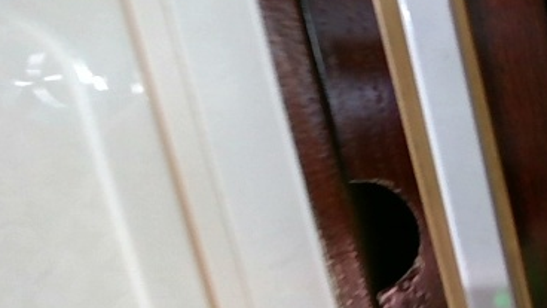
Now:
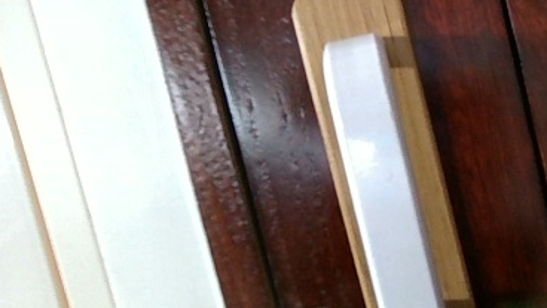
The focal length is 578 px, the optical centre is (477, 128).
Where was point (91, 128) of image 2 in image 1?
[192, 25]
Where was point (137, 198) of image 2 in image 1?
[229, 84]
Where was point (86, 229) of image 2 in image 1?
[189, 109]
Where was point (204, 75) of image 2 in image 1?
out of view
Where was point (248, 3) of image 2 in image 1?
out of view
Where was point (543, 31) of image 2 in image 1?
out of view
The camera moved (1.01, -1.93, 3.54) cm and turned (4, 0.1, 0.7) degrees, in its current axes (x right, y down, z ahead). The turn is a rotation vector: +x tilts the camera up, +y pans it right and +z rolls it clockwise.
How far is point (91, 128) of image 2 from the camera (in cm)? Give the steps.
In image 1: (192, 25)
Lens distortion: small
Corrected for the turn = (192, 25) rotated by (-4, -0.1, -0.7) degrees = (193, 70)
Parallax in x = 193 − 91 = 102 px
Pixels from centre = 193 − 477 = -284 px
Depth = (focal length × move right − pixels from centre × move ahead) / parallax = (578 × 1.01 − (-284) × 3.54) / 102 = (583.78 − (-1005.36)) / 102 = 1589.14 / 102 = 15.6 cm
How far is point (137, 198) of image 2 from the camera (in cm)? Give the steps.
In image 1: (229, 84)
Lens distortion: small
Corrected for the turn = (229, 84) rotated by (-4, -0.1, -0.7) degrees = (228, 127)
Parallax in x = 228 − 137 = 91 px
Pixels from centre = 228 − 477 = -249 px
Depth = (focal length × move right − pixels from centre × move ahead) / parallax = (578 × 1.01 − (-249) × 3.54) / 91 = (583.78 − (-881.46)) / 91 = 1465.24 / 91 = 16.1 cm
